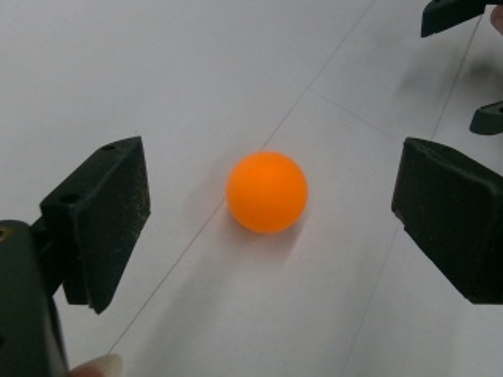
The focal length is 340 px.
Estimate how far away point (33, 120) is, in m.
0.19
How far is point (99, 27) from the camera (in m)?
0.23
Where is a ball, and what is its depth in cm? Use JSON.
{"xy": [268, 192], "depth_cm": 15.2}
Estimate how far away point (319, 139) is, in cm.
21.9
